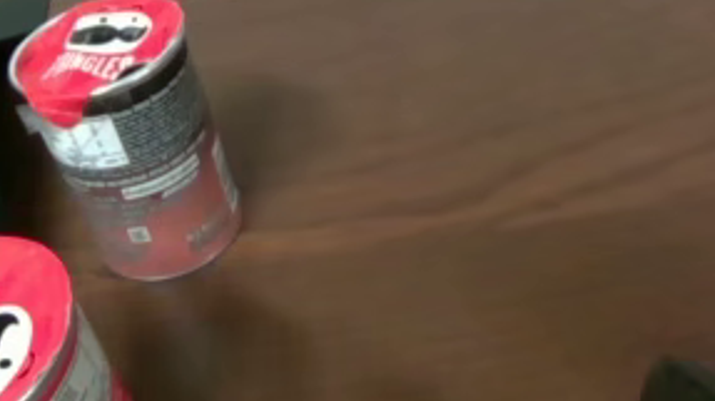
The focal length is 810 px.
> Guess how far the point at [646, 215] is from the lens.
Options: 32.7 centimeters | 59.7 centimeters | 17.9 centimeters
32.7 centimeters
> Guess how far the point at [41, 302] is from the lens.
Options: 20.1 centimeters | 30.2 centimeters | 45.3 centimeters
20.1 centimeters
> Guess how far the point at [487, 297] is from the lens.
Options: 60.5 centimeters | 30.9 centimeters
30.9 centimeters
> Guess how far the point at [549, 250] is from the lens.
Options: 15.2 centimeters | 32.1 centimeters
32.1 centimeters
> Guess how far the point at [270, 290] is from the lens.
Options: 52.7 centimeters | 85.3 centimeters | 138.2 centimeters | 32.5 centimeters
32.5 centimeters
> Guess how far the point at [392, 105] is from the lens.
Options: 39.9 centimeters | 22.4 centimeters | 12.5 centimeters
39.9 centimeters
